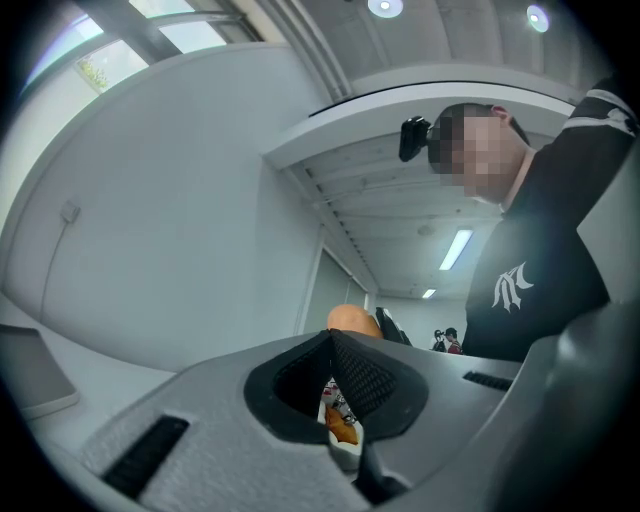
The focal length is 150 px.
### What is the true 3D distance from the spot at [352, 127] to the spot at [360, 142]?
A) 0.19 metres
B) 0.38 metres
B)

### what depth is the spot at [352, 127] at
A) 0.82 metres
B) 0.20 metres
C) 0.10 metres
D) 0.40 metres
A)

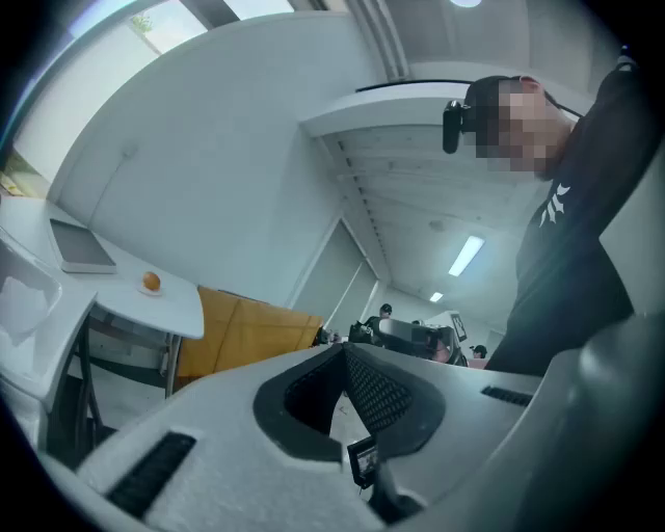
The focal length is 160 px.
### What is the true 3D distance from the spot at [418, 263] to the spot at [402, 177]?
A) 2.14 metres
B) 1.47 metres
A)

### what depth is the spot at [402, 177] at
A) 4.79 metres
B) 1.59 metres
C) 2.76 metres
D) 8.31 metres
B)

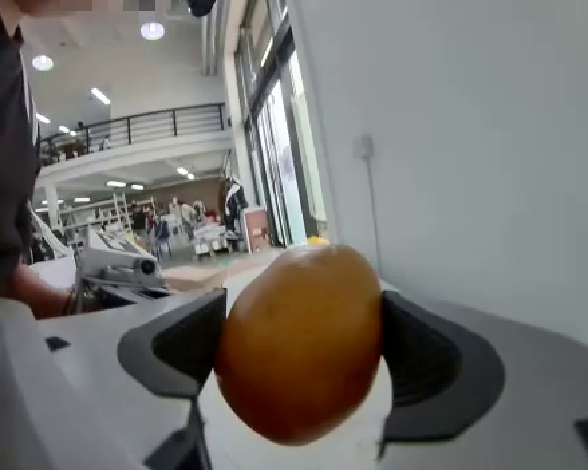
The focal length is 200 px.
### What is the true 3D distance from the spot at [364, 59] to the spot at [233, 76]?
A) 4.70 metres
B) 2.60 metres
A)

### what depth is the spot at [364, 59] at
A) 0.90 metres
B) 0.54 metres
B)

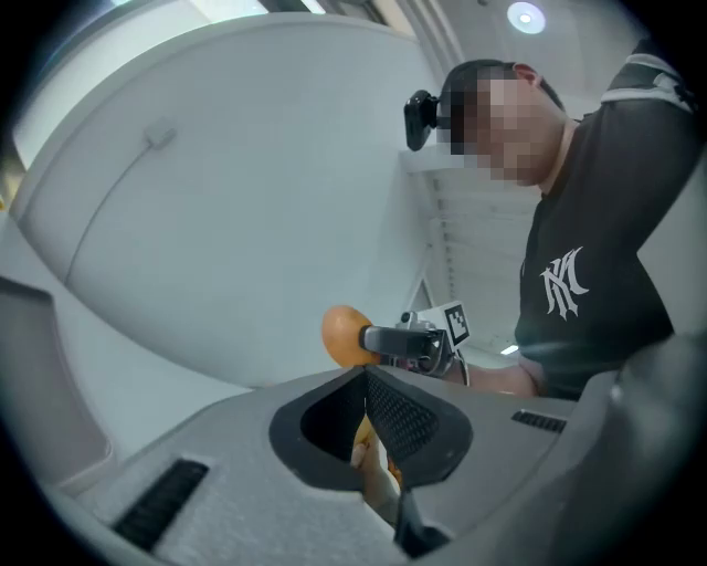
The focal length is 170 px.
### What is the true 3D distance from the spot at [294, 182] to the spot at [484, 241]?
A) 2.07 metres
B) 3.63 metres
C) 1.18 metres
D) 6.39 metres
A)

### what depth is the spot at [487, 273] at
A) 0.28 metres
B) 0.55 metres
C) 1.05 metres
D) 2.03 metres
D)

